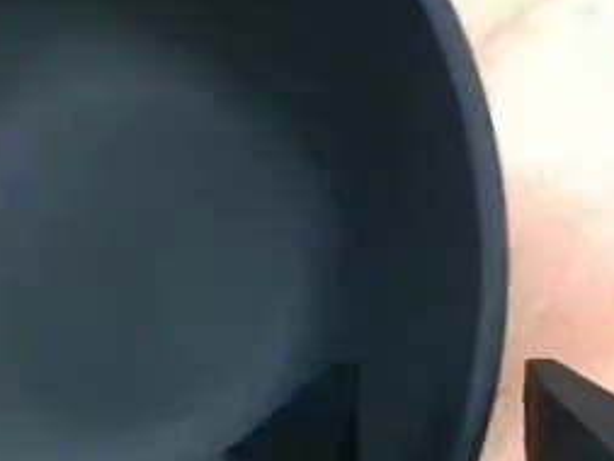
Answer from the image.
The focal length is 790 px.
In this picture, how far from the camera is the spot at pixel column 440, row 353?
around 11.3 cm
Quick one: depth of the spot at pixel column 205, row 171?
around 17.2 cm
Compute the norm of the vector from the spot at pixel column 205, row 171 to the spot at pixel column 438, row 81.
around 7.9 cm
